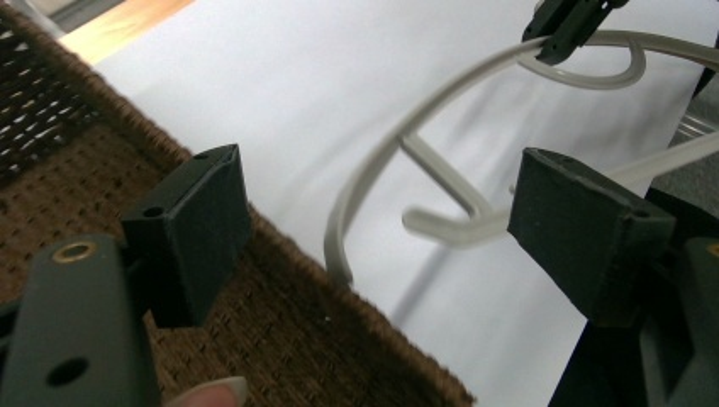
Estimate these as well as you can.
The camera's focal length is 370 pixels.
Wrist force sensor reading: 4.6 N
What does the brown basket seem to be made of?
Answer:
It seems to be made of woven wicker or a similar fiber.
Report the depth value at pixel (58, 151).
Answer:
around 31.8 cm
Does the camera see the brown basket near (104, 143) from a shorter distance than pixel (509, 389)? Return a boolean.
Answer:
false
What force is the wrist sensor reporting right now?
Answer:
The wrist force sensor is reporting 4.6 N.
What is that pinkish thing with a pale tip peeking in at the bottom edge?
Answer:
It is a person's fingertip with a long nail.
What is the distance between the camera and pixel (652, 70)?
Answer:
around 38.1 cm
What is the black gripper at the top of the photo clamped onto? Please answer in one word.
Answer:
Hanger
